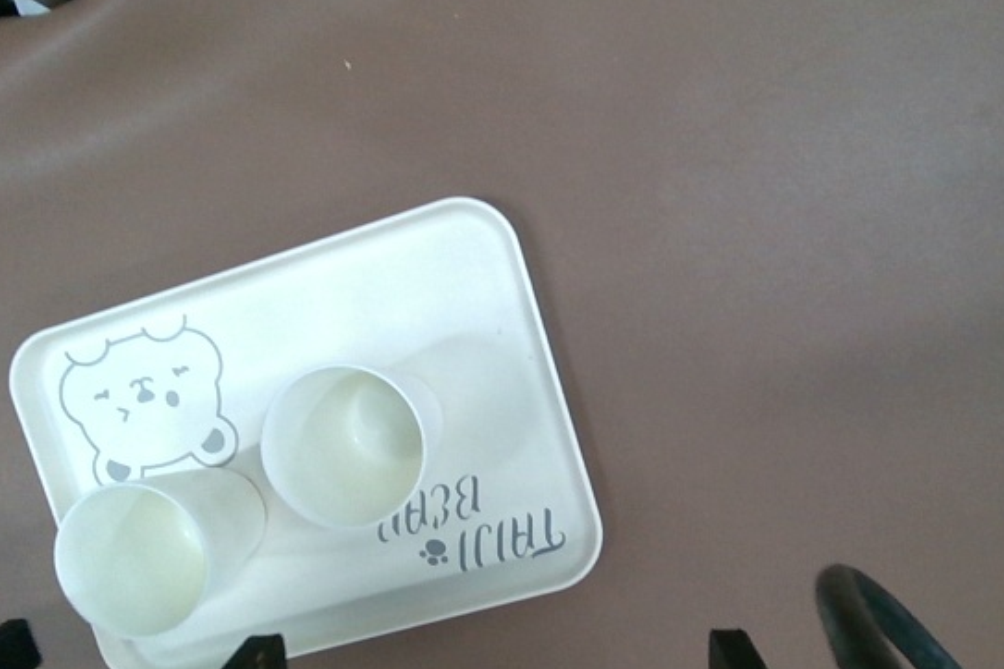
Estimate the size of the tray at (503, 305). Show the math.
Actual size ≈ 25.6 cm
Edge pixels: (58, 527), (560, 378)
Size in pixels = √((560 - 58)² + (527 - 378)²) = 524 px
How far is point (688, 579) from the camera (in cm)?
40.0
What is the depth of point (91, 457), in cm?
42.1
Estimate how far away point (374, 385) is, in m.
0.401
